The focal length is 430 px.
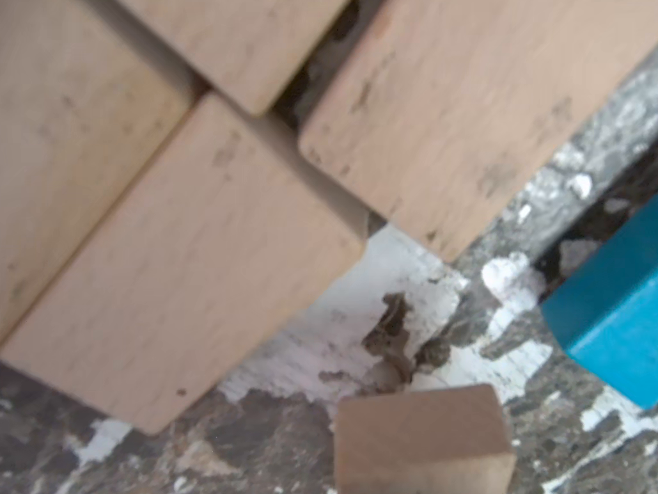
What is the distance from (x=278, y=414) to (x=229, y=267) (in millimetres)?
51

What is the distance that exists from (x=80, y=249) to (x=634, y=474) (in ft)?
0.492

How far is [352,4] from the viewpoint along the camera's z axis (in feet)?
0.211

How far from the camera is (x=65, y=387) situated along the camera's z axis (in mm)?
86

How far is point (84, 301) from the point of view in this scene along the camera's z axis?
0.250ft

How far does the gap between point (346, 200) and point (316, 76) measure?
18mm

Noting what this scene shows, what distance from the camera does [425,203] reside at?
62mm

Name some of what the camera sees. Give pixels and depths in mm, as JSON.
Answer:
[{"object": "tan block", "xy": [422, 452], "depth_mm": 68}]

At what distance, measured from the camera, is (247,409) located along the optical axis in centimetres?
10.7

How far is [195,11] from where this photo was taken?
0.179ft

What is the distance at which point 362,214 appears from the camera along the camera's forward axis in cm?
7.3

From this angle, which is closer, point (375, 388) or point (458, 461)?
point (458, 461)

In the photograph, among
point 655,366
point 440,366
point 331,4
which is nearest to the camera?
point 331,4

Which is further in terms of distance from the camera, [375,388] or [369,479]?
[375,388]

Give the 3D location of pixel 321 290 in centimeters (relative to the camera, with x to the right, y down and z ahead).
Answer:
(-0.1, 0.7, 7.0)

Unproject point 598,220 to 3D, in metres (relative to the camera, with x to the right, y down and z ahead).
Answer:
(0.052, -0.005, 0.076)

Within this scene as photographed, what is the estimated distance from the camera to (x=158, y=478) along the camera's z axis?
12.2cm

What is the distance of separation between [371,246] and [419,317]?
20 millimetres
